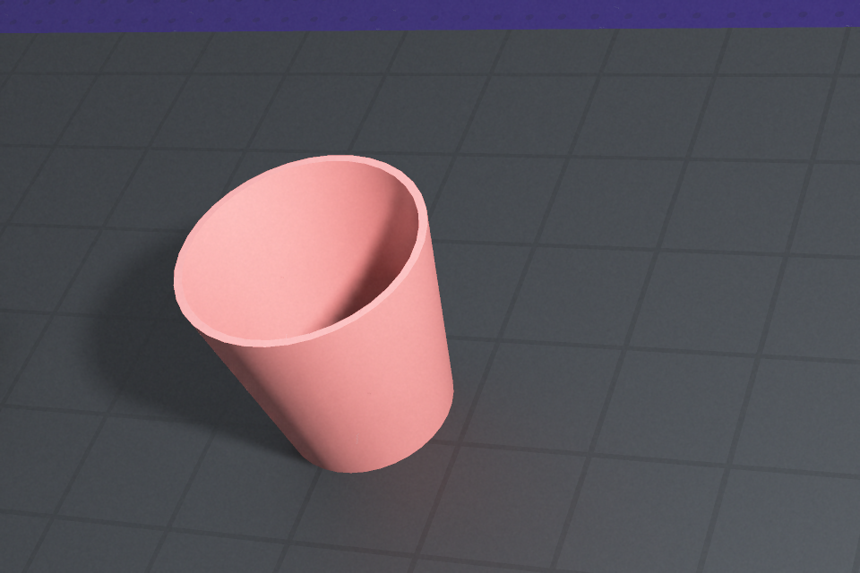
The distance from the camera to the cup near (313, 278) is 733 millimeters.
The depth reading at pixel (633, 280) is 741 millimeters.
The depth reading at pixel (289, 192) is 713 millimeters.
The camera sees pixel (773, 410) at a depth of 681 millimeters.
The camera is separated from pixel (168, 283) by 812 millimeters.
